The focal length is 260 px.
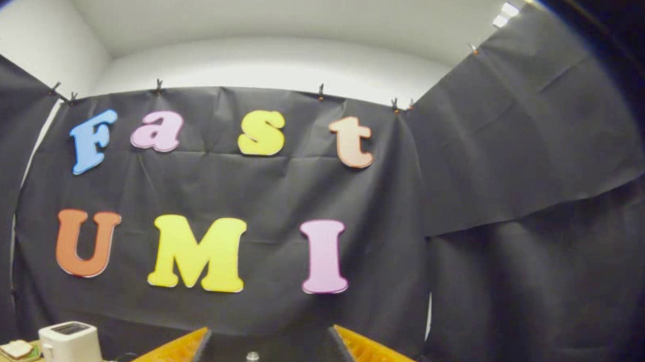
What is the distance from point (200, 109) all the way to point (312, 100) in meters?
0.564

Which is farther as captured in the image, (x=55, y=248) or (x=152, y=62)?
(x=152, y=62)

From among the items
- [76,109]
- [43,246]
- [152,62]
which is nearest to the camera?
[43,246]

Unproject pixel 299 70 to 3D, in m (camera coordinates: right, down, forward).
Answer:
(-0.114, -0.908, 1.716)

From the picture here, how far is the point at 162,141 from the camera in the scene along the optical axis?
96.4 cm

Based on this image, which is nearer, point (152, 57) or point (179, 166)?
point (179, 166)

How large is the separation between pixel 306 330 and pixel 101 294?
79.6 centimetres

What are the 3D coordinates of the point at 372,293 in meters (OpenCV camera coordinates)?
(0.207, 0.463, 0.887)

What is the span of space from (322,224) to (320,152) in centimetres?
37.8

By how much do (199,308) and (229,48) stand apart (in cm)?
201.1

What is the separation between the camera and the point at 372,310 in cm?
85.1

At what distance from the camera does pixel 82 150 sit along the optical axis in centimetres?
81.1

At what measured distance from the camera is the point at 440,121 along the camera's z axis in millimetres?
1062

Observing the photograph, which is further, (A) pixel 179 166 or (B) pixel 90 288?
(A) pixel 179 166

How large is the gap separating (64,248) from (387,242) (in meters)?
1.308

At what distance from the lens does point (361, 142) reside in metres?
1.238

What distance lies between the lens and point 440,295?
83.1 cm

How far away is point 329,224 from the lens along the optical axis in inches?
38.40

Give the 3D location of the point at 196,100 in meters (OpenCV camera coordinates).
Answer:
(-0.583, -0.482, 1.122)

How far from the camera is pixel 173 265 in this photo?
771 mm

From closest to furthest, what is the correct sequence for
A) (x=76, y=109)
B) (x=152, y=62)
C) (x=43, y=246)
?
1. (x=43, y=246)
2. (x=76, y=109)
3. (x=152, y=62)

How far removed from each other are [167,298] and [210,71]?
1634 mm

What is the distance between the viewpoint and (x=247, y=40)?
1858mm
